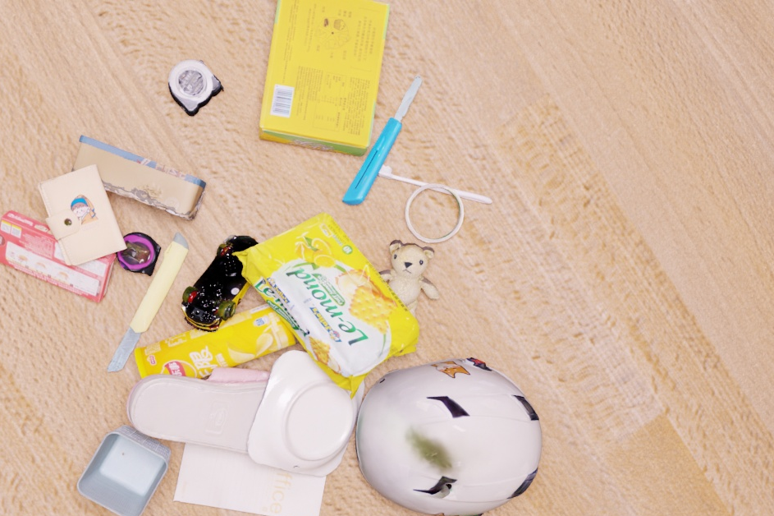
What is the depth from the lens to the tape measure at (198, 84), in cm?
106.0
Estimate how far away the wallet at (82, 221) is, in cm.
97.1
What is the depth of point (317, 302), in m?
0.979
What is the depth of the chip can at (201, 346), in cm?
103.6
